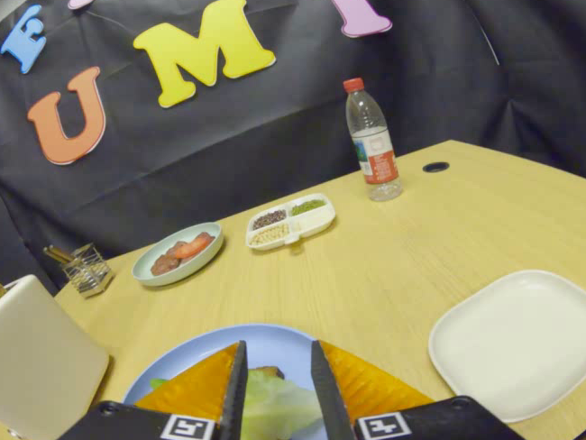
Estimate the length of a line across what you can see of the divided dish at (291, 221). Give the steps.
Physical span ≈ 17.0 cm
Edge pixels: (245, 239), (334, 206)
Span in the image = √((334 − 245)² + (239 − 206)²) = 95 px
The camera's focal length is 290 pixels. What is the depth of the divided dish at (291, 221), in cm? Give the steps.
Distance from the camera = focal length × physical span / span in the image = 290 × 17.0 / 95 = 51.9 cm
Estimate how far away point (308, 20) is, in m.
0.65
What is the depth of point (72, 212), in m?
0.77
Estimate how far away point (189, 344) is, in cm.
25.1
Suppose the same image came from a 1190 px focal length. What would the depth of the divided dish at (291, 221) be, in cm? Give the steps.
Distance from the camera = focal length × physical span / span in the image = 1190 × 17.0 / 95 = 212.9 cm
